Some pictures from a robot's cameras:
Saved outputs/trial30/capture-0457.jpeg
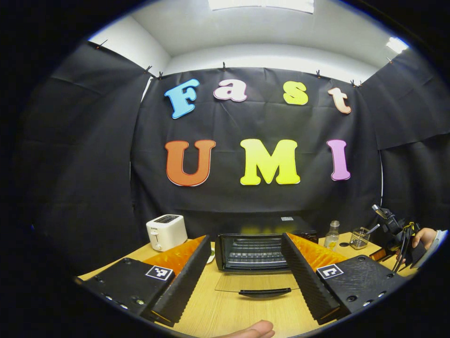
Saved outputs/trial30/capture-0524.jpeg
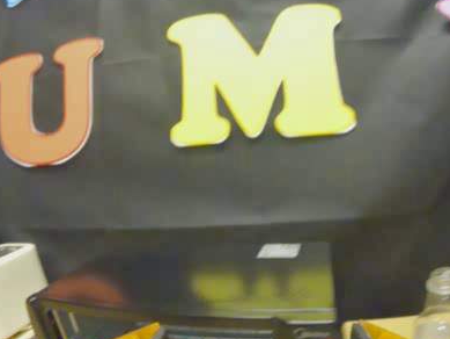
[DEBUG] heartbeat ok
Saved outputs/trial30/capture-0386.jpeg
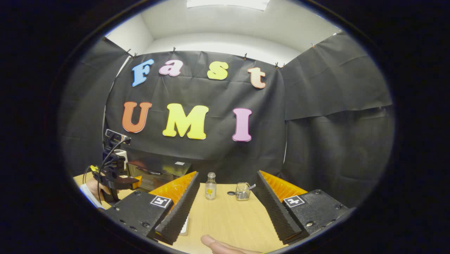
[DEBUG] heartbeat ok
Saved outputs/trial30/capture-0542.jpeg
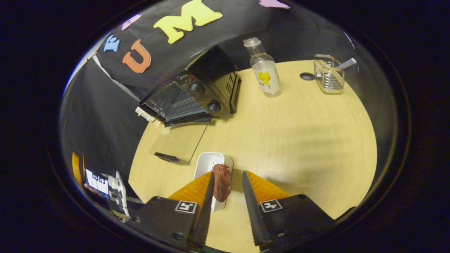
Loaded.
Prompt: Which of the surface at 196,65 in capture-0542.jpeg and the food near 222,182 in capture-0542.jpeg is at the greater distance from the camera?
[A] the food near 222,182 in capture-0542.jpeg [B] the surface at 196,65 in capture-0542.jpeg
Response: B

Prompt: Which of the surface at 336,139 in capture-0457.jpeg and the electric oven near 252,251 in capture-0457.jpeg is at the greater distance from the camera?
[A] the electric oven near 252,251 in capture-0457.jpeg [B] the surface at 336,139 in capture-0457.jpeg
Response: B

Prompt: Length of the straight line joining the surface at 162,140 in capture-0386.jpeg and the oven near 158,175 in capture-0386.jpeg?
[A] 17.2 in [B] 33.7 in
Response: A

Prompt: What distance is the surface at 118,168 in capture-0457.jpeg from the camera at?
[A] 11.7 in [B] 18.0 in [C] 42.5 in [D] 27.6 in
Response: D

